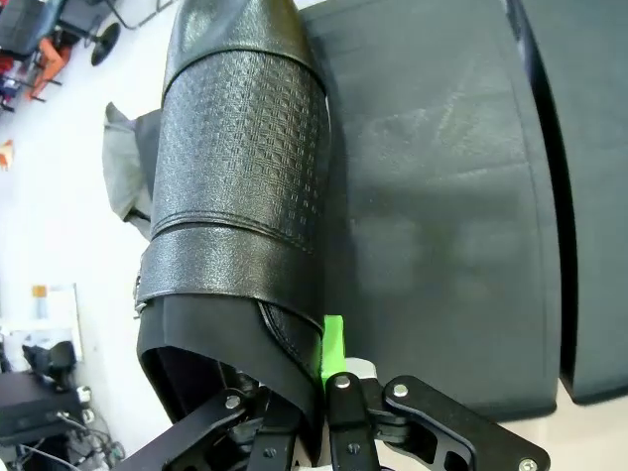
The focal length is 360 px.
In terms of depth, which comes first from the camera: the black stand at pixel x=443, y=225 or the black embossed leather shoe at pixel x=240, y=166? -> the black embossed leather shoe
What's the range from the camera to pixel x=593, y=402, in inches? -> approx. 5.9 inches
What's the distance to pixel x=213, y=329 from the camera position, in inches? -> approx. 3.9 inches
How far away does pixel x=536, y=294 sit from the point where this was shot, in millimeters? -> approx. 159 millimeters
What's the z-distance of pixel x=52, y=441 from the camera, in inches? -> approx. 72.9 inches
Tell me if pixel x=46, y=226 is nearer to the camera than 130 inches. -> yep
